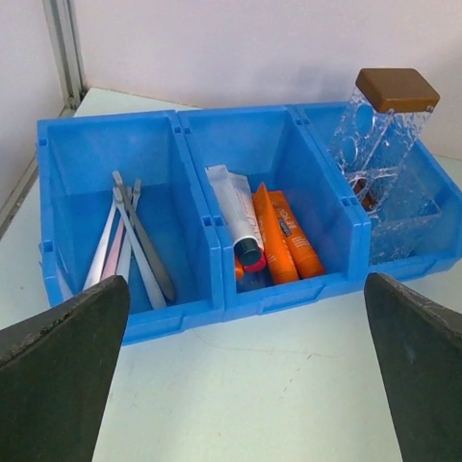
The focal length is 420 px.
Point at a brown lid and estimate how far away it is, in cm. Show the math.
Position in the image: (397, 90)
Endpoints: (360, 90), (434, 90)
Size in pixels = 434 - 360 = 74 px
Actual size: about 8.2 cm
Depth = focal length * actual size / size in pixels = 420 * 8.2 / 74 = 46.5 cm
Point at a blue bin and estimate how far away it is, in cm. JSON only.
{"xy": [250, 139], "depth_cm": 55.5}
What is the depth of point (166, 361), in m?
0.426
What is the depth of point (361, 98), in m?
0.471
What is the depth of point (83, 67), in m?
0.672
